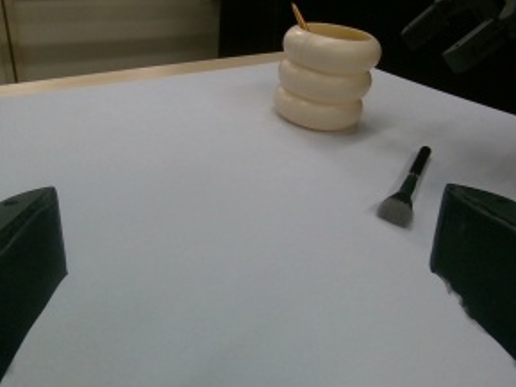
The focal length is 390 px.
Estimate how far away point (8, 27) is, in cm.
135.5
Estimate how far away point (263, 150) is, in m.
0.377
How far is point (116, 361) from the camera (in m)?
0.183
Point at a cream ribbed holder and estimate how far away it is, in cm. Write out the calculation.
Position in the image: (332, 54)
Endpoints: (279, 69), (370, 85)
Span in the image = √((370 - 279)² + (85 - 69)²) = 92 px
Physical span ≈ 9.7 cm
Distance from the camera = focal length × physical span / span in the image = 390 × 9.7 / 92 = 41.1 cm
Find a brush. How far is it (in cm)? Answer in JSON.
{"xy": [393, 211], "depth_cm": 29.5}
